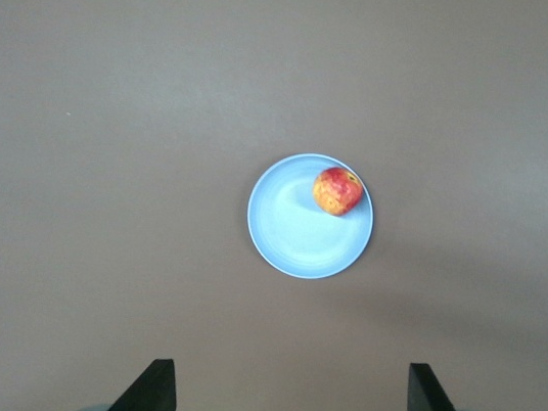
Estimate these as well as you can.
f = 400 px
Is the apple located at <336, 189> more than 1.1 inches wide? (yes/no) yes
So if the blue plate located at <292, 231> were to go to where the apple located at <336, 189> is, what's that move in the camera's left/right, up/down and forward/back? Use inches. right 2.7 / up 2.3 / back 3.3
